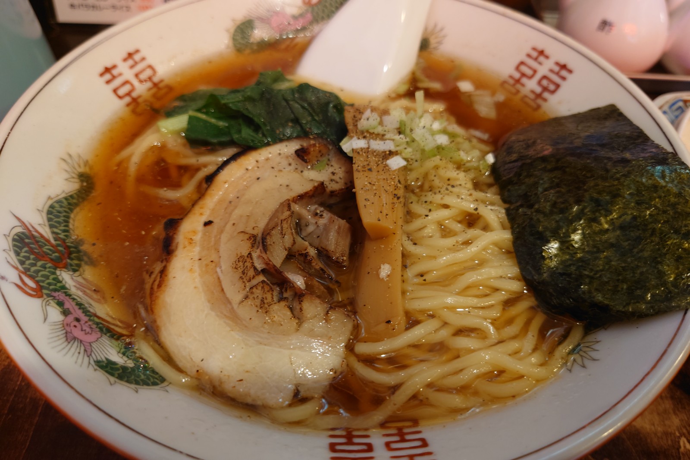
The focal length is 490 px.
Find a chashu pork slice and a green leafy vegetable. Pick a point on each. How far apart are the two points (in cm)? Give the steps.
Chashu pork slice: at (246, 286), depth ≈ 14.5 cm
Green leafy vegetable: at (260, 113), depth ≈ 19.6 cm
Gap in the image plane ≈ 6.3 cm
Depth gap = 19.6 - 14.5 = 5.1 cm
Distance = √(gap in the image plane² + depth gap²) = √(6.3² + 5.1²) = 8.1 cm
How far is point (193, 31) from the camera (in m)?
0.223
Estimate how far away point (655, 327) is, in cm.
13.7
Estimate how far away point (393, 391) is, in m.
0.149
